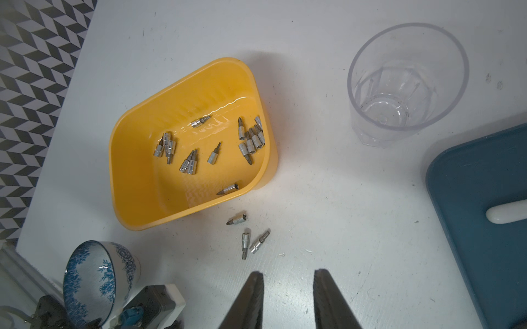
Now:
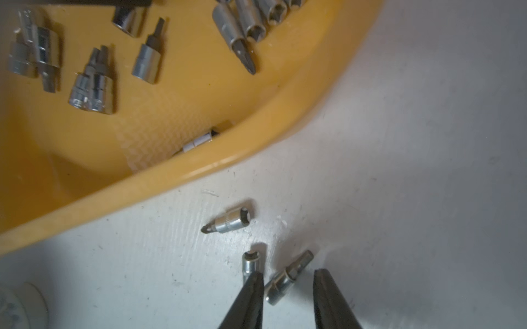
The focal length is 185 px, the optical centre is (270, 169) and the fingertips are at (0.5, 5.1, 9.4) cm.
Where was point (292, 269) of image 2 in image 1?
[261, 238]
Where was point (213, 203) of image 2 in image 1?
[232, 212]
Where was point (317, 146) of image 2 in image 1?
[273, 191]
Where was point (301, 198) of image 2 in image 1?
[266, 210]
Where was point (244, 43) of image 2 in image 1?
[248, 155]
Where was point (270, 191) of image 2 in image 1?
[254, 207]
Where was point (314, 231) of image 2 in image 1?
[270, 223]
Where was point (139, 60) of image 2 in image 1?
[209, 157]
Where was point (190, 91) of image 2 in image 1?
[225, 167]
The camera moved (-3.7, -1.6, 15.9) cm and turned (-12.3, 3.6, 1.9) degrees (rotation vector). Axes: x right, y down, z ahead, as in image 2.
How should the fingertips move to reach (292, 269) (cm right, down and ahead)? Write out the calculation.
Match in image 1: (261, 238)
Lens distortion: small
Without the rotation = (261, 238) rotated by (12.3, -3.6, -1.9) degrees = (252, 196)
Shift in y = 196 − 269 = -73 px
Pixels from centre = 196 − 169 = 27 px
Depth = (focal length × move down − pixels from centre × move ahead) / shift = (185 × (-1.6) − 27 × 15.9) / (-73) = (-296 − 429.3) / (-73) = -725.3 / (-73) = 9.9 cm
Right of the camera ≈ 1.2 cm
Down from the camera ≈ 5.0 cm
From the fingertips = (right, down, depth) − fingertips = (1.2, 5.0, 9.9) − (0.5, 5.1, 9.4) = (0.7, -0.1, 0.5) cm
Between the fingers? yes
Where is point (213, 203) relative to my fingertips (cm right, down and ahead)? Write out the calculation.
Match in image 1: (232, 212)
Lens distortion: small, but non-square pixels can throw off triangulation
Depth by eye ≈ 11.1 cm
Right of the camera = (x − centre x) × depth / focal length = (213 − 270) × 11.1 / 185 = -3.4 cm
Down from the camera = (y − centre y) × depth / focal length = (203 − 169) × 11.1 / 185 = 2.0 cm
From the fingertips = (right, down, depth) − fingertips = (-3.4, 2.0, 11.1) − (0.5, 5.1, 9.4) = (-3.9, -3.1, 1.7) cm
Between the fingers? no
